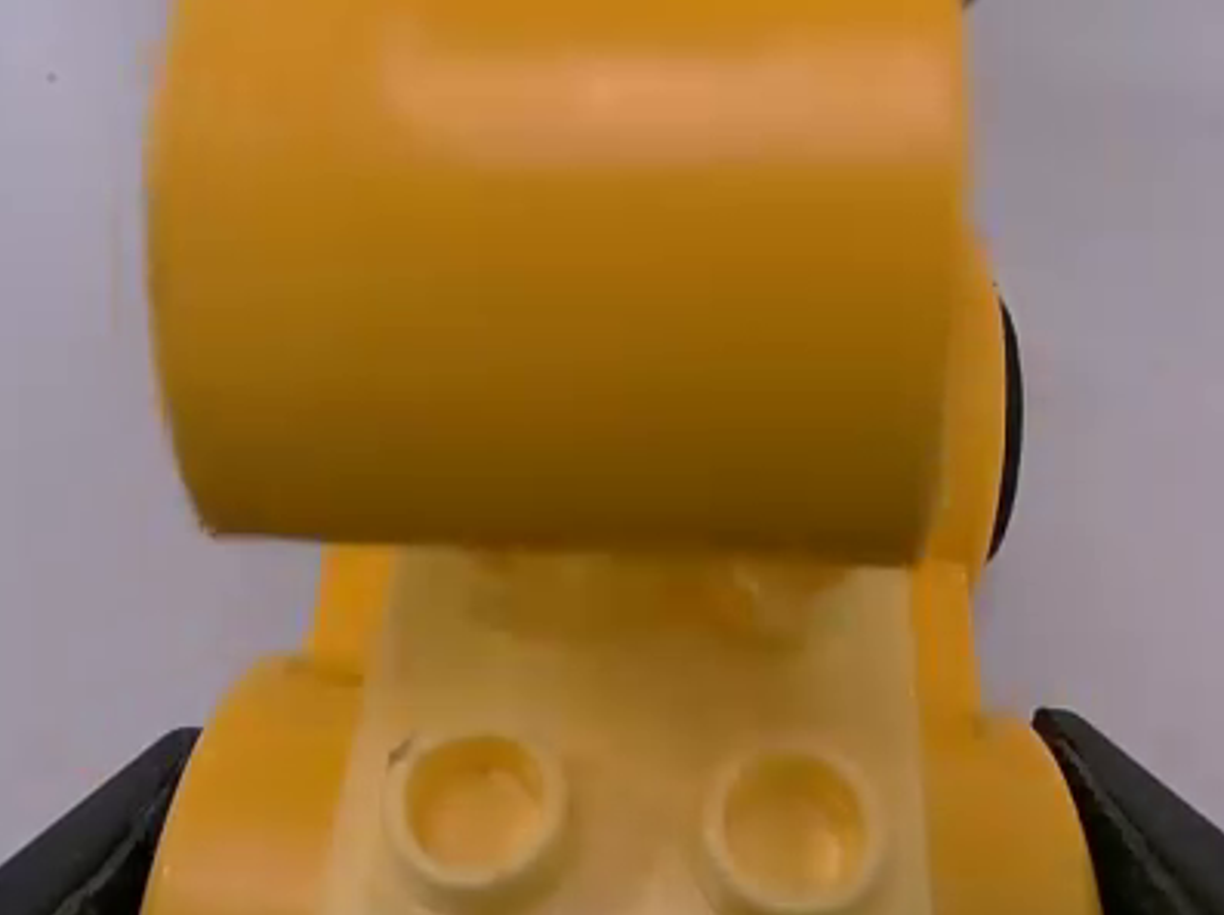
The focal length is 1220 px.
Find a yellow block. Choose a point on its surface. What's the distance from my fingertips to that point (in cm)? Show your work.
Where the fingertips would meet: at (623, 793), depth ≈ 9.5 cm
Yellow block: at (559, 127), depth ≈ 4.4 cm
Forward = object depth - fingertip depth = 4.4 - 9.5 = -5.1 cm
Right of the fingertips ≈ -0.3 cm
Down from the fingertips ≈ -4.3 cm
Total distance = √(forward² + right² + down²) = √((-5.1)² + (-0.3)² + (-4.3)²) = 6.7 cm
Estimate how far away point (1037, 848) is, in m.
0.07
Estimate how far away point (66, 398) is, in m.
0.13
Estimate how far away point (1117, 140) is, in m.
0.16
